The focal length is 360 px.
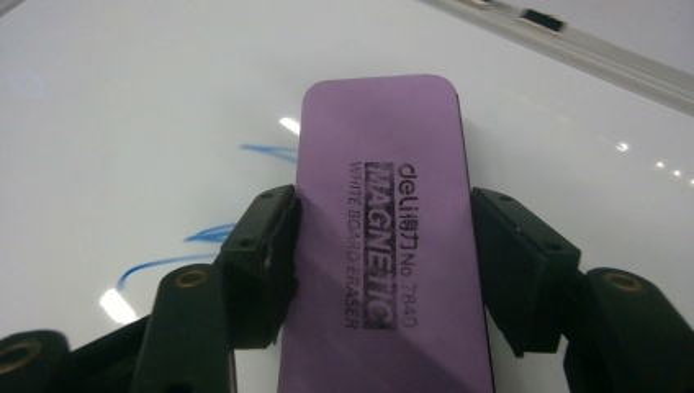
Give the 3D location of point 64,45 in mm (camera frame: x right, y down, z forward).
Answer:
(-143, -77, 179)

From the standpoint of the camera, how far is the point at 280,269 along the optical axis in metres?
0.077

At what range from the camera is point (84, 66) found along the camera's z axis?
0.172 m

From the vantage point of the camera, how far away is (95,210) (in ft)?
0.459

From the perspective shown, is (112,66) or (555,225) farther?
(112,66)

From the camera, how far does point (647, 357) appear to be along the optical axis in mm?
48

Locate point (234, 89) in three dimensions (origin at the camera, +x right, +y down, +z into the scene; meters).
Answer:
(-0.050, -0.048, 0.158)

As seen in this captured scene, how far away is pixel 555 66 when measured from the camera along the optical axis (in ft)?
0.485

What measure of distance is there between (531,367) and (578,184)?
0.067 m

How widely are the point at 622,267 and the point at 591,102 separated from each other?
6.6 centimetres

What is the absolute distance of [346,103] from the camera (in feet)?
0.324

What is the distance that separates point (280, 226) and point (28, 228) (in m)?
0.128

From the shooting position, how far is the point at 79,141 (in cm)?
15.4

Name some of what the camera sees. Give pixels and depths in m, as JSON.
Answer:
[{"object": "purple eraser", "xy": [385, 228], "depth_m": 0.086}]

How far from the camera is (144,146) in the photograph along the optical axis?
150 mm

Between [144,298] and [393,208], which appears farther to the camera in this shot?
[144,298]

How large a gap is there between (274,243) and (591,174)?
0.119m

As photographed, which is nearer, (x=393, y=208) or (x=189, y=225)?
(x=393, y=208)
